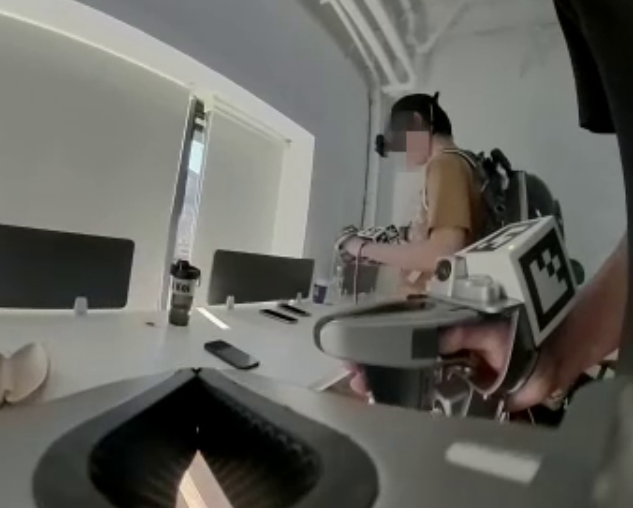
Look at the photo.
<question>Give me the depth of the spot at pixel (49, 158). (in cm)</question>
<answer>About 62.2 centimetres</answer>
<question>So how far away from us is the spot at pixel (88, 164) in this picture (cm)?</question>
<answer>About 75.6 centimetres</answer>
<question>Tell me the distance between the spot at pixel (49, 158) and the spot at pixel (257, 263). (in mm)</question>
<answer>About 987 millimetres</answer>
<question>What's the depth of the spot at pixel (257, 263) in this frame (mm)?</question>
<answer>About 1320 millimetres</answer>
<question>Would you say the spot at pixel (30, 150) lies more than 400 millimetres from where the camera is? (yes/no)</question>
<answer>Yes</answer>
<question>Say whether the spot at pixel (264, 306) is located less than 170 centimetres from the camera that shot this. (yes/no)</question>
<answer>Yes</answer>
